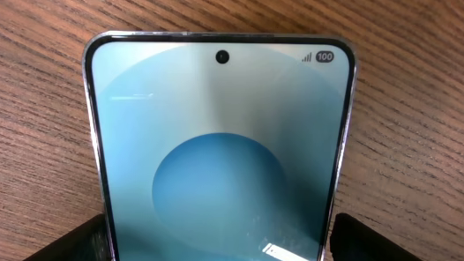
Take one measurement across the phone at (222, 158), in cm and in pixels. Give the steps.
Physical size ≈ 6.9 cm
Opposite edges: (96, 158), (340, 158)
Apparent size = 340 - 96 = 244 px
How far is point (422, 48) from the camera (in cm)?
8.3
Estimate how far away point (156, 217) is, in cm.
8.4
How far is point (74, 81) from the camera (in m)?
0.080
